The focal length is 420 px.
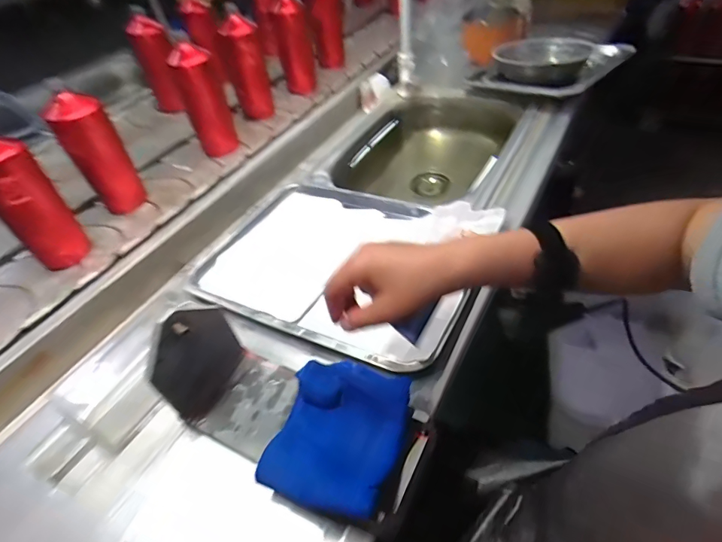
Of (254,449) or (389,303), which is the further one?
(254,449)

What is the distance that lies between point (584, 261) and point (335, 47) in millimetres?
916

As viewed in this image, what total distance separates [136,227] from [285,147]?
31.3 cm

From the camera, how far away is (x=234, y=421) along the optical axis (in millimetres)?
440

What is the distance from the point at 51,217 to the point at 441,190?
0.653 metres

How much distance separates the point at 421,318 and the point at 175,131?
776 millimetres

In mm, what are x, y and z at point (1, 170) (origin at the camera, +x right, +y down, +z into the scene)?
(-464, -129, 547)

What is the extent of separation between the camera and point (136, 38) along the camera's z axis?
884mm

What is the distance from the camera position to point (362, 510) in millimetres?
332

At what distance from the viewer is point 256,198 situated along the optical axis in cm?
84.6

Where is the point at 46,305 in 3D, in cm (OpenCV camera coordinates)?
(-43.2, 4.7, 58.2)

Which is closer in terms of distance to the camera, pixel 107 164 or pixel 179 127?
pixel 107 164

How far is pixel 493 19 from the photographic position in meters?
1.072

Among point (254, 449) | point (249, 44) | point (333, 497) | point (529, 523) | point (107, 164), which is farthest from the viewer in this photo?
point (249, 44)

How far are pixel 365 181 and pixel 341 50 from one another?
329 mm

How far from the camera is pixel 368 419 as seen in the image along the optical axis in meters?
0.390

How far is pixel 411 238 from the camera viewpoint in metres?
0.658

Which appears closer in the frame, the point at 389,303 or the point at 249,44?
the point at 389,303

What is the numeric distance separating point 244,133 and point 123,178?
311 millimetres

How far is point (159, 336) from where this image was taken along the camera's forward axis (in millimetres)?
393

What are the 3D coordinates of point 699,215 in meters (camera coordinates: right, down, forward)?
(0.280, -0.046, 0.350)

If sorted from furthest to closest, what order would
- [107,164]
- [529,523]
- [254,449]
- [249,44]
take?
[249,44]
[107,164]
[254,449]
[529,523]

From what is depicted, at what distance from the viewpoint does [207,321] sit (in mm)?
436
